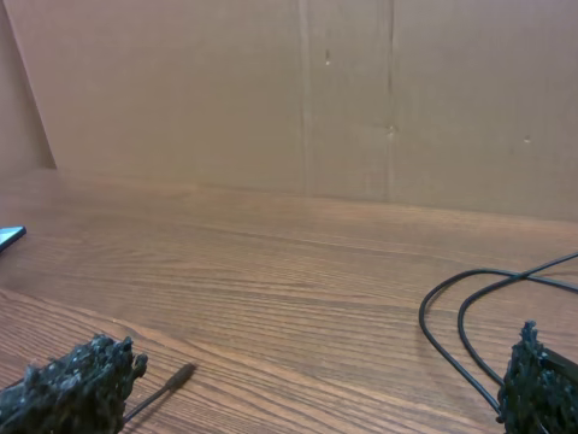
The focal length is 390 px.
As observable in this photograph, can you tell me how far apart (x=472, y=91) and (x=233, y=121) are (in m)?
0.41

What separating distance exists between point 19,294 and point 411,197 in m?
0.55

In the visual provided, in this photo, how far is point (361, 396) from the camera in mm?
305

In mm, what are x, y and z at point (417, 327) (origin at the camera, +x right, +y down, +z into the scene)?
(123, 106, 366)

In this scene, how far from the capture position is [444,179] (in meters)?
0.58

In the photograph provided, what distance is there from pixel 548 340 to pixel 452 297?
96 millimetres

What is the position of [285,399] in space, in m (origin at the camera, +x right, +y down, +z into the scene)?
(-0.002, 0.144, 0.310)

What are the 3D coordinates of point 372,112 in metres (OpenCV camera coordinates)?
(0.131, -0.162, 0.596)

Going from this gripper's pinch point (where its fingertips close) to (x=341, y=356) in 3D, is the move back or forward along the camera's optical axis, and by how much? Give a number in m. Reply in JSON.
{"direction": "forward", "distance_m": 0.251}

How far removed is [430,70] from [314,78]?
0.586 ft

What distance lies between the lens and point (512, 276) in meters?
0.42

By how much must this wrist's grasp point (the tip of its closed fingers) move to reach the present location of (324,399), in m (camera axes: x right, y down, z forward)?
(0.021, 0.109, 0.211)

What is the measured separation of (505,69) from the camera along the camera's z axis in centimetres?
49.4

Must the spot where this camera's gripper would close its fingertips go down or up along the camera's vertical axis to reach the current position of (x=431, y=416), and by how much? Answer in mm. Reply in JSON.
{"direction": "down", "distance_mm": 113}

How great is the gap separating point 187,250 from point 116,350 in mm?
473

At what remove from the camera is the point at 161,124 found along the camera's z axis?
0.80 m

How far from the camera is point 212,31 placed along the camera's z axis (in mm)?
667

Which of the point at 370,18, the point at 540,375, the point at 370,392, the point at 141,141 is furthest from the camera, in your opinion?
the point at 141,141

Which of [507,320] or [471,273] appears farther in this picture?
[471,273]

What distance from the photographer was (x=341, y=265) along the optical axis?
18.82 inches

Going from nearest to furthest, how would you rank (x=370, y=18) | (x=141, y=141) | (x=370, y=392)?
(x=370, y=392) < (x=370, y=18) < (x=141, y=141)

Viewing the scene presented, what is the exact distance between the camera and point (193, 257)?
53.4cm

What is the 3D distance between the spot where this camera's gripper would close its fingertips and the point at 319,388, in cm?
24.5

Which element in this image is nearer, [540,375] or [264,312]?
[540,375]

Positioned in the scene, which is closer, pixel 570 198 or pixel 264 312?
pixel 264 312

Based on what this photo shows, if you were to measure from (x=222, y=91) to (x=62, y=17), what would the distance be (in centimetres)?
38.4

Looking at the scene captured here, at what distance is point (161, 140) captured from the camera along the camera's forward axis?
811 mm
